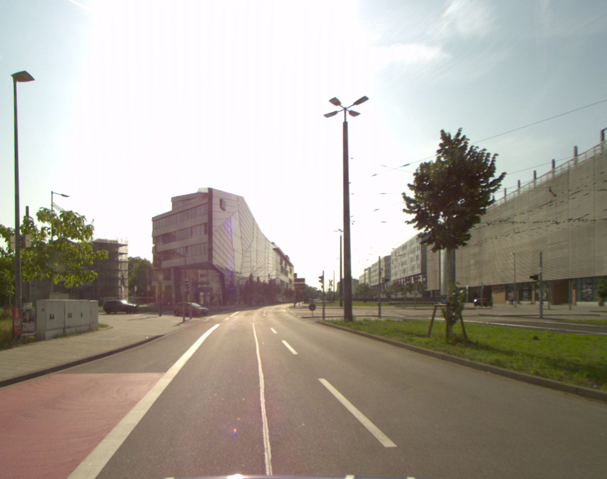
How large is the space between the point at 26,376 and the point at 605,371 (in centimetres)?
1141

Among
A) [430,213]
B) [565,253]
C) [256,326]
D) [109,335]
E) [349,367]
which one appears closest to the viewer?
[349,367]

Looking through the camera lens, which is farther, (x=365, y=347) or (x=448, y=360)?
(x=365, y=347)

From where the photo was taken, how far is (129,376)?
6.76m

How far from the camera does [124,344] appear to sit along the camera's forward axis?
10962 millimetres

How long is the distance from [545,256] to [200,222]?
206 ft

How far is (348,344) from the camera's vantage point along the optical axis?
11.8 meters

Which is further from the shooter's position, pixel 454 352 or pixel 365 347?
pixel 365 347

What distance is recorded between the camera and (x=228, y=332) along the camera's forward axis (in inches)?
648

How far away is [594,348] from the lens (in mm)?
11294

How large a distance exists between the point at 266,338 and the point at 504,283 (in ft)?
283

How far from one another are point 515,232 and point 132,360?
88.2 meters

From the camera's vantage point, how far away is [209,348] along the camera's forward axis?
35.6 feet

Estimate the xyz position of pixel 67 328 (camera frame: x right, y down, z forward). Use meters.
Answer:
(-9.05, 3.29, 11.59)

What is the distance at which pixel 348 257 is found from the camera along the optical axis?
67.4 feet

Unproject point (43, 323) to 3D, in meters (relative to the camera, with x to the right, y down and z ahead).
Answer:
(-8.98, 2.78, 10.31)

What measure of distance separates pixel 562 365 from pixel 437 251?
4.28 metres

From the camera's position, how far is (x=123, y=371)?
24.1 feet

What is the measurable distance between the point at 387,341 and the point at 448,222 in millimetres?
3883

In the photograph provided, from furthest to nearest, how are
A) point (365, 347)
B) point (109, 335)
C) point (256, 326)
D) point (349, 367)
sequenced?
point (256, 326) > point (109, 335) > point (365, 347) > point (349, 367)

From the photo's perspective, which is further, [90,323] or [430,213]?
[90,323]

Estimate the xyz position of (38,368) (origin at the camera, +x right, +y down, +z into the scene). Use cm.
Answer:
(-613, 291, 672)

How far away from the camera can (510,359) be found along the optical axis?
8658 mm
